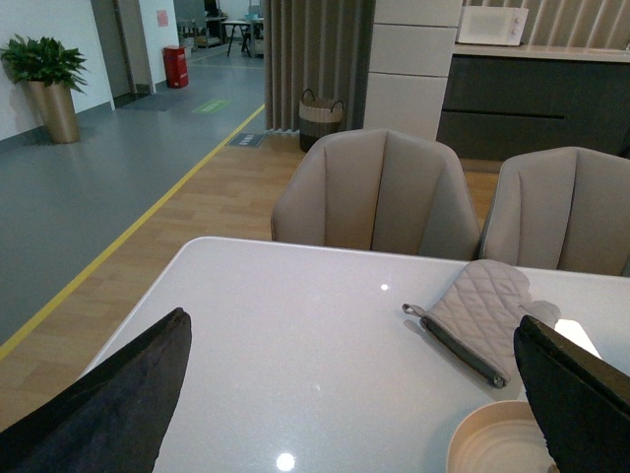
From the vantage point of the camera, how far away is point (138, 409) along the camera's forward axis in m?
0.076

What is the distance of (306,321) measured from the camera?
60.7 centimetres

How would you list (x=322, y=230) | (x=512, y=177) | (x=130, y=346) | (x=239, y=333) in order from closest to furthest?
1. (x=130, y=346)
2. (x=239, y=333)
3. (x=512, y=177)
4. (x=322, y=230)

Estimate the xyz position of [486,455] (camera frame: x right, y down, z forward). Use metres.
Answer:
(0.184, 0.228, 0.416)

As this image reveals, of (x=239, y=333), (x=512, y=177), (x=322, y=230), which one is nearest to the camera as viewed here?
(x=239, y=333)

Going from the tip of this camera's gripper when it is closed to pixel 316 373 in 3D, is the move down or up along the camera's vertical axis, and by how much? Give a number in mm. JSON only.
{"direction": "down", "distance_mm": 153}

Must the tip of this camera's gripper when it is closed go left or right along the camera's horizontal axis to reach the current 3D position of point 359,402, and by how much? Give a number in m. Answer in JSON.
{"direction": "right", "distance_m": 0.046}

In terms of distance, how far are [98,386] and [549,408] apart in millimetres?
92

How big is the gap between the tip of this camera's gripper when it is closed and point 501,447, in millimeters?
428

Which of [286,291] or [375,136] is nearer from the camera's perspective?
[286,291]

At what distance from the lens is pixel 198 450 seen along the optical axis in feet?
1.388

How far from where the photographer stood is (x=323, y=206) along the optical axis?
2.985ft

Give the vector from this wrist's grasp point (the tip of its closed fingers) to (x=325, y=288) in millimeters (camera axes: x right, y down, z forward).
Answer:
(10, 59, 583)

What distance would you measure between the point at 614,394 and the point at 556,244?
90.8 cm

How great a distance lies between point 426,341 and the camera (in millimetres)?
573

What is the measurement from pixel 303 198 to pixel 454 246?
13.61 inches

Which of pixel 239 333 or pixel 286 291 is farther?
pixel 286 291

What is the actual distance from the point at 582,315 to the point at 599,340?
55mm

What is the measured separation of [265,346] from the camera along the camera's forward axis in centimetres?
56.2

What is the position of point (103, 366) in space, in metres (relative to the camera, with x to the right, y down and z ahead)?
(-0.041, 0.024, 0.077)

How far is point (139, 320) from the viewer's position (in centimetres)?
60.3

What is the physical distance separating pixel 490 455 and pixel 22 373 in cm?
154.9

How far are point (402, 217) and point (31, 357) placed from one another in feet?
4.661

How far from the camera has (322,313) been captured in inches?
24.56

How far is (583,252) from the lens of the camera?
84.3cm

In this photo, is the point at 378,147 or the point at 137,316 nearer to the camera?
the point at 137,316

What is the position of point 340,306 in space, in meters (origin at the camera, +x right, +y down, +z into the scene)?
(0.041, 0.105, 0.638)
